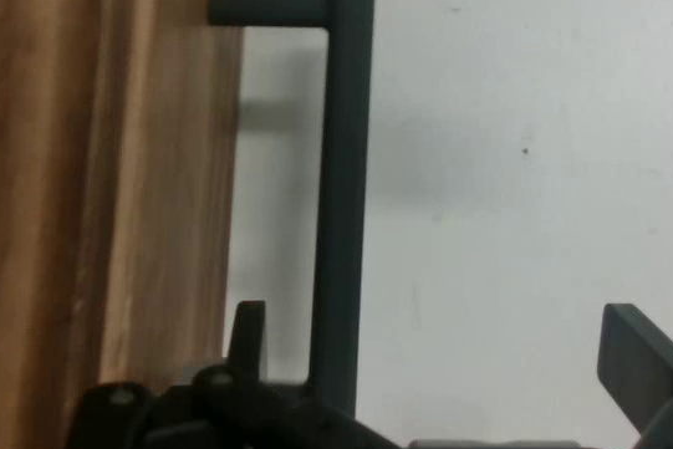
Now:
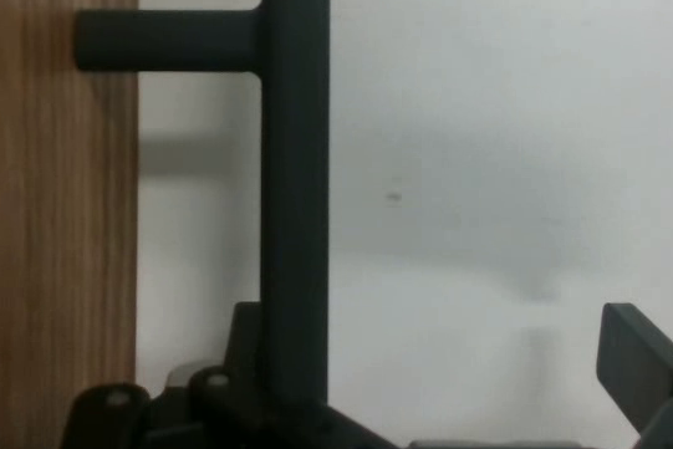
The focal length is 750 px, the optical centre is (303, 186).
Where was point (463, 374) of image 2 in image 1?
[573, 292]
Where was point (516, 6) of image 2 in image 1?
[618, 7]
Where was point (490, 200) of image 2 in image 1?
[597, 154]
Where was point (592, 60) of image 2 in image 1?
out of view
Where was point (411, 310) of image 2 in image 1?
[531, 239]
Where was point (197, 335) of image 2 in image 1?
hidden
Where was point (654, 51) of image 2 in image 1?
out of view
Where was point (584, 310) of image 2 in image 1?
out of view
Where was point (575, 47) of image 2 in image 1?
[665, 38]
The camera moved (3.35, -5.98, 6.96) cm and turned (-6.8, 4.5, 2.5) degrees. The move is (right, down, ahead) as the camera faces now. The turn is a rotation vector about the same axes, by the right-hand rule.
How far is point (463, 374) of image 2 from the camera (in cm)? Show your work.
Match in image 1: (573, 292)
Lens distortion: small
Without the rotation = (573, 292) rotated by (6.8, -4.5, -2.5) degrees = (508, 191)
Disparity in y = 191 - 374 = -183 px
Pixels from centre = 191 - 186 = 5 px
Depth = (focal length * move down - pixels from centre * move ahead) / disparity = (750 * (-5.98) - 5 * 6.96) / (-183) = (-4485 - 34.8) / (-183) = -4519.8 / (-183) = 24.7 cm
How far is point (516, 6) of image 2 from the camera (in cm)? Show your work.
Match in image 1: (618, 7)
Lens distortion: small
Without the rotation = (618, 7) rotated by (6.8, -4.5, -2.5) degrees = (551, -96)
Disparity in y = -96 - 6 = -102 px
Pixels from centre = -96 - 186 = -282 px
Depth = (focal length * move down - pixels from centre * move ahead) / disparity = (750 * (-5.98) - (-282) * 6.96) / (-102) = (-4485 - (-1962.72)) / (-102) = -2522.28 / (-102) = 24.7 cm
